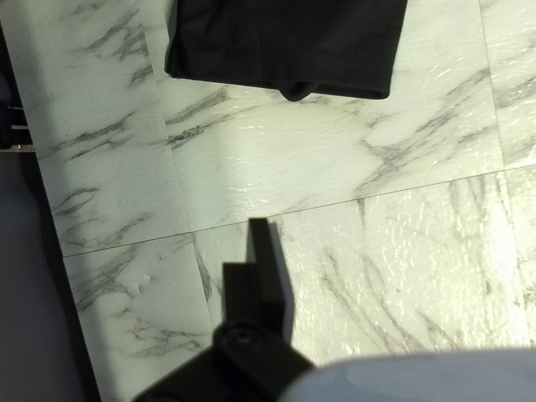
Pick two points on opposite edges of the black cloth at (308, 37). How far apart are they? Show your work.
Actual size ≈ 21.2 cm
Edge pixels: (173, 37), (398, 37)
Size in pixels = 398 − 173 = 225 px
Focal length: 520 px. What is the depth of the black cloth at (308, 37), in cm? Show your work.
Depth = focal length × actual size ÷ size in pixels = 520 × 21.2 ÷ 225 = 49.0 cm
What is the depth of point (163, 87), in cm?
53.2
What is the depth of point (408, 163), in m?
0.493
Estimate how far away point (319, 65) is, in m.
0.458
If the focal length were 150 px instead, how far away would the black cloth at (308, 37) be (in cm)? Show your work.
Depth = focal length × actual size ÷ size in pixels = 150 × 21.2 ÷ 225 = 14.1 cm
